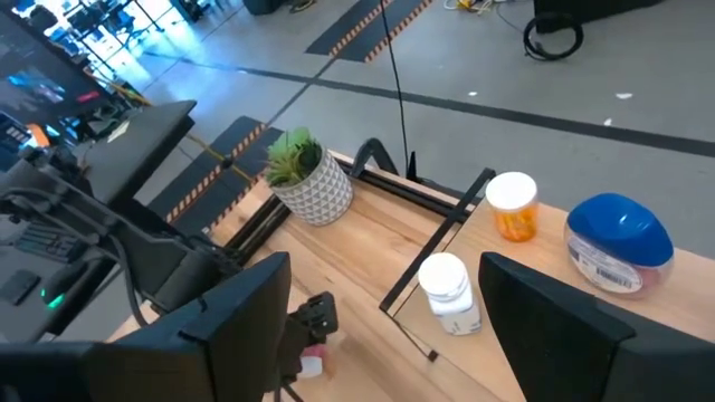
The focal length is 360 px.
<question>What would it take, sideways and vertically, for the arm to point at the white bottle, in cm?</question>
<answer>6.4 cm to the right and 11.0 cm down</answer>
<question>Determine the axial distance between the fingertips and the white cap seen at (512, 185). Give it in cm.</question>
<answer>24.1 cm</answer>
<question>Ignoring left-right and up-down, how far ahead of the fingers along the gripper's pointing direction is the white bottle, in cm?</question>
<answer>16.9 cm</answer>
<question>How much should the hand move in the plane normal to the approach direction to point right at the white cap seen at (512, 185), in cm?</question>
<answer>14.3 cm to the right and 5.2 cm down</answer>
